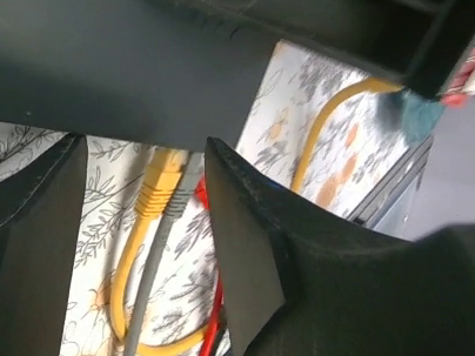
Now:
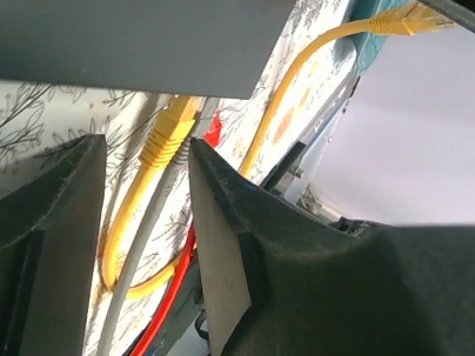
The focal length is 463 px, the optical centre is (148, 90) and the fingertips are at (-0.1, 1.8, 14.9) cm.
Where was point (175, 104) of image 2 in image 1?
[157, 157]
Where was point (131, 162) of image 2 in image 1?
[129, 213]
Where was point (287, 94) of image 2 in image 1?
[316, 160]
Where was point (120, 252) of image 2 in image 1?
[127, 301]
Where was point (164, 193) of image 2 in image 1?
[159, 242]
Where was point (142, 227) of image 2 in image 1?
[143, 275]
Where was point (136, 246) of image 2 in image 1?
[139, 293]
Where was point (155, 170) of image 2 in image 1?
[148, 220]
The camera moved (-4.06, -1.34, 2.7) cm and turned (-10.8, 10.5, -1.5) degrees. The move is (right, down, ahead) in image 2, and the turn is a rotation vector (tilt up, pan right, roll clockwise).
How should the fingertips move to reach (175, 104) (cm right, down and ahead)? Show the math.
Same point in image 1: (157, 157)
Lens distortion: small
With the camera's turn undone = (157, 157) rotated by (10.8, -10.5, 1.5) degrees = (71, 68)
Disparity in x = 71 − 175 = -104 px
Pixels from centre = 71 − 148 = -77 px
Depth = (focal length × move right − pixels from centre × move ahead) ÷ disparity = (463 × (-4.06) − (-77) × 2.7) ÷ (-104) = (-1879.78 − (-207.9)) ÷ (-104) = -1671.88 ÷ (-104) = 16.1 cm
Right of the camera = (x − centre x) × depth ÷ focal length = (175 − 148) × 16.1 ÷ 463 = 0.9 cm
Down from the camera = (y − centre y) × depth ÷ focal length = (104 − 90) × 16.1 ÷ 463 = 0.5 cm
Offset = (right, down, depth) − fingertips = (0.9, 0.5, 16.1) − (-0.1, 1.8, 14.9) = (1.0, -1.3, 1.2) cm
Between the fingers? no
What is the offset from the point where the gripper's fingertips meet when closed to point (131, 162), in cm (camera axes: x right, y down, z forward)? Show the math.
Same point in image 1: (129, 213)
Lens distortion: small
With the camera's turn undone = (129, 213) rotated by (10.8, -10.5, 1.5) degrees = (42, 123)
Disparity in x = 42 − 131 = -89 px
Pixels from centre = 42 − 148 = -106 px
Depth = (focal length × move right − pixels from centre × move ahead) ÷ disparity = (463 × (-4.06) − (-106) × 2.7) ÷ (-89) = (-1879.78 − (-286.2)) ÷ (-89) = -1593.58 ÷ (-89) = 17.9 cm
Right of the camera = (x − centre x) × depth ÷ focal length = (131 − 148) × 17.9 ÷ 463 = -0.7 cm
Down from the camera = (y − centre y) × depth ÷ focal length = (162 − 90) × 17.9 ÷ 463 = 2.8 cm
Offset = (right, down, depth) − fingertips = (-0.7, 2.8, 17.9) − (-0.1, 1.8, 14.9) = (-0.6, 1.0, 3.0) cm
Between the fingers? no
